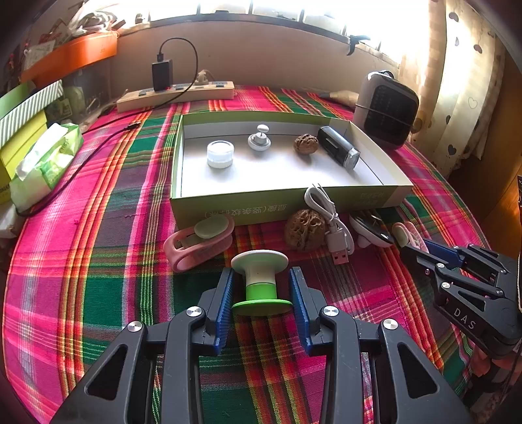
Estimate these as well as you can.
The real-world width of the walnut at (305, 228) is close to 2.7 cm.
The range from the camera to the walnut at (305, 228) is 12.6 cm.
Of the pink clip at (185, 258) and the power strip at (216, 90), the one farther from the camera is the power strip.
